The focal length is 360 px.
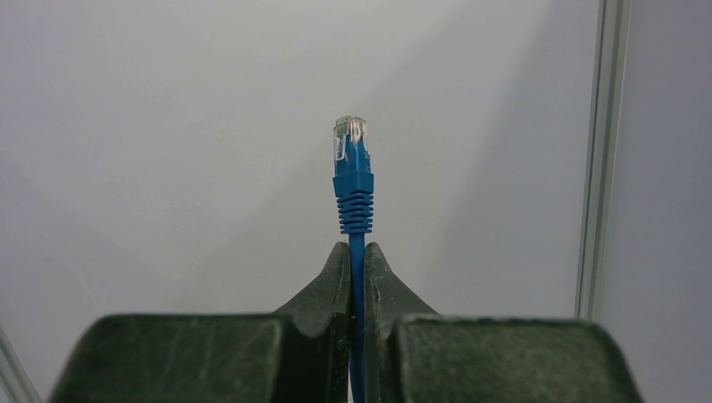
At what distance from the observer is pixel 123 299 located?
0.724m

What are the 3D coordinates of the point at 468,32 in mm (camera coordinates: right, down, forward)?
(177, -280, 582)

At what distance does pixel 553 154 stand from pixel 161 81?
684 millimetres

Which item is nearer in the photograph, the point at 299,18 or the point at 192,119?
the point at 299,18

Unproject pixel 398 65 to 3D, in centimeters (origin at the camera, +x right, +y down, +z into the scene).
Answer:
(6.4, -23.2, 59.7)

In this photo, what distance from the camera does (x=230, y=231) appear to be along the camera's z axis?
0.680m

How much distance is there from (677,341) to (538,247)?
0.239m

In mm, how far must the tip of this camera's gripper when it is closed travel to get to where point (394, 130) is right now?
504

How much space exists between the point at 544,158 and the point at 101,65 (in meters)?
0.768

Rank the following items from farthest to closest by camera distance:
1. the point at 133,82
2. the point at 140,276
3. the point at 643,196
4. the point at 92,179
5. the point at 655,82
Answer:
the point at 140,276
the point at 92,179
the point at 133,82
the point at 643,196
the point at 655,82

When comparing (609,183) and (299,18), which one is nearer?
(299,18)

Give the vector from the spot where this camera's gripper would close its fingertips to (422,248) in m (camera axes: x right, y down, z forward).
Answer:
(0.122, 0.064, 0.545)

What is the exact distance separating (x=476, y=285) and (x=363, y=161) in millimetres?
656

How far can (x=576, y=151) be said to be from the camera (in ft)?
2.087

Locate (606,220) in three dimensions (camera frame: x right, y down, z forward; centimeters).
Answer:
(44.1, 2.6, 64.2)

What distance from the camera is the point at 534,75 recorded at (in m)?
0.601

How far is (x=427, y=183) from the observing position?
2.148 feet

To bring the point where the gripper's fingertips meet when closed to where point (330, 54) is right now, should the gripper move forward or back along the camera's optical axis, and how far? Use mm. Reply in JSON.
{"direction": "forward", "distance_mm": 442}

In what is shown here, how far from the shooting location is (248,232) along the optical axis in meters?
0.681

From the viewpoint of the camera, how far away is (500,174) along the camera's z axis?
0.650 meters

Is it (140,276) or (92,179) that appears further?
(140,276)

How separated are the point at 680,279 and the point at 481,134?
35.2cm

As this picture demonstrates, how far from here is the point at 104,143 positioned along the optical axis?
0.626m

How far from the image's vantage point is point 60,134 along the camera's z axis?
2.033ft

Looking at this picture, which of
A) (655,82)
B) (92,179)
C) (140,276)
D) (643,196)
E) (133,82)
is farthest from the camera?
(140,276)

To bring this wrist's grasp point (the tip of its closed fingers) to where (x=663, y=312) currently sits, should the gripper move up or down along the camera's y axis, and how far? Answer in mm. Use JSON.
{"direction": "down", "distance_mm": 142}

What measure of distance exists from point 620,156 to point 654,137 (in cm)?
7.3
